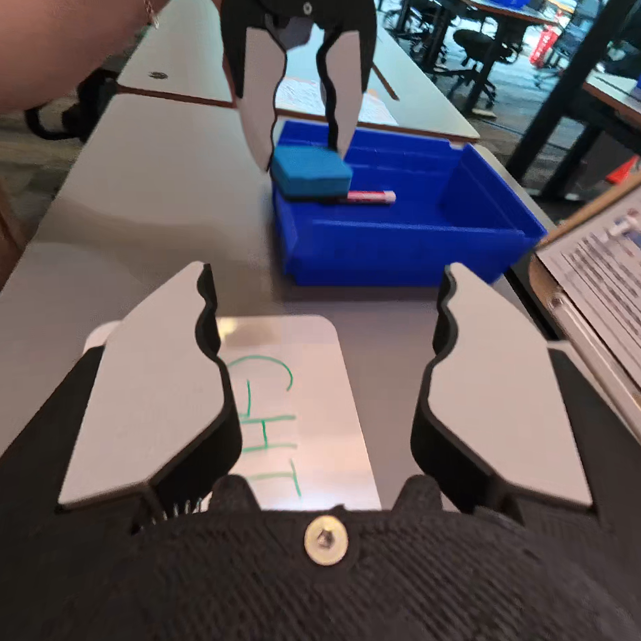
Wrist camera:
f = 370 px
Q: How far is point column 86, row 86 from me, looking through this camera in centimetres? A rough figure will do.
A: 98
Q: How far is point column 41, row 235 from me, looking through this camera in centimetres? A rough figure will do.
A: 39
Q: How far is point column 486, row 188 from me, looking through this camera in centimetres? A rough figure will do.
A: 49
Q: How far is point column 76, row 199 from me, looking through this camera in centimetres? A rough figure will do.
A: 44
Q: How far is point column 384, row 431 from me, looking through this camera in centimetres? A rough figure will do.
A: 34
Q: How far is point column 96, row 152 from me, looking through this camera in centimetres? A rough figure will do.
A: 50
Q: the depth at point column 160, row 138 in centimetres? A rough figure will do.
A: 56
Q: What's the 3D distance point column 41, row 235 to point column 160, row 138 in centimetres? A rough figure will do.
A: 26
